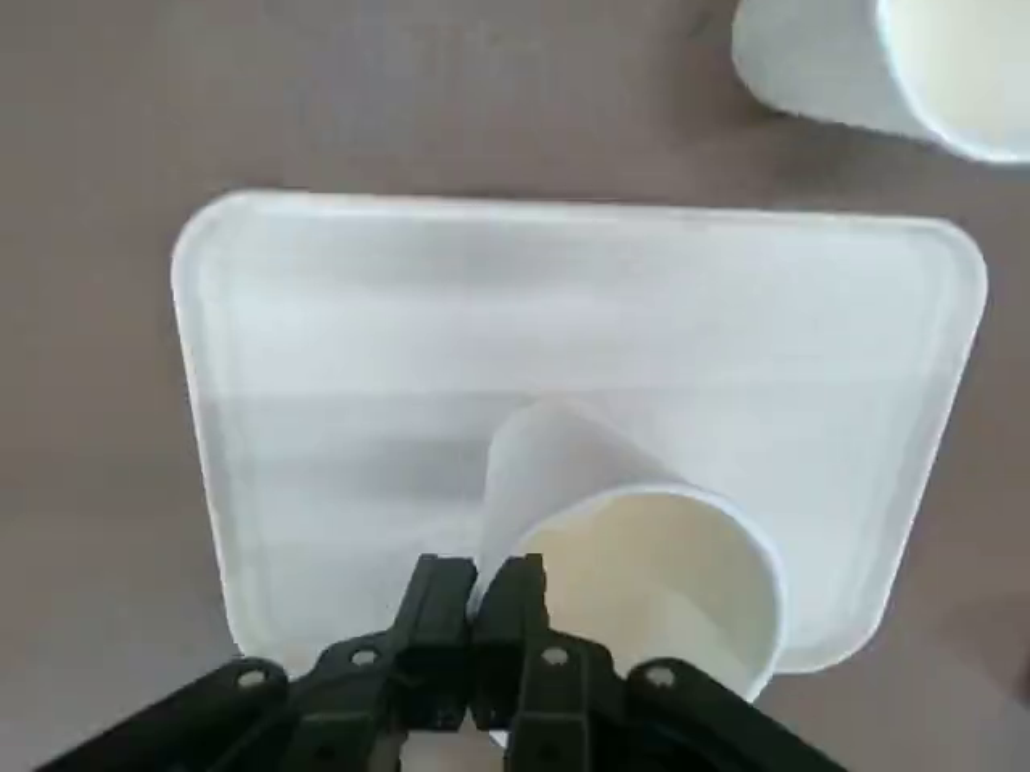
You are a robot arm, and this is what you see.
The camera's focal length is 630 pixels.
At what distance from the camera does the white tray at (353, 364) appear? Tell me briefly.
24 cm from the camera.
